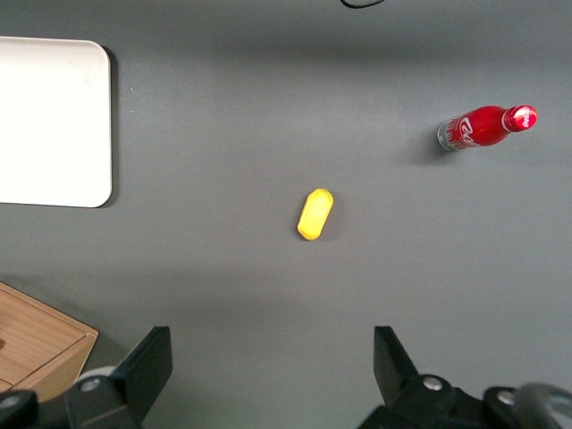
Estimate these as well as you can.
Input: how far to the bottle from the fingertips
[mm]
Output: 407
